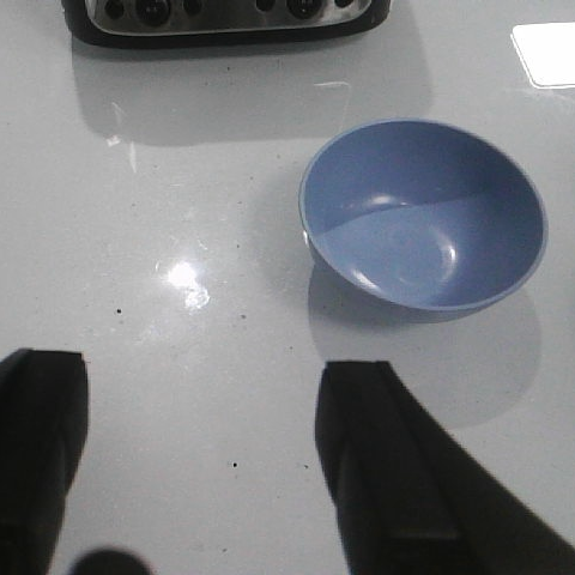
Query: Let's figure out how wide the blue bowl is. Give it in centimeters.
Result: 13.3 cm
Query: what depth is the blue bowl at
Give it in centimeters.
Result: 39.0 cm
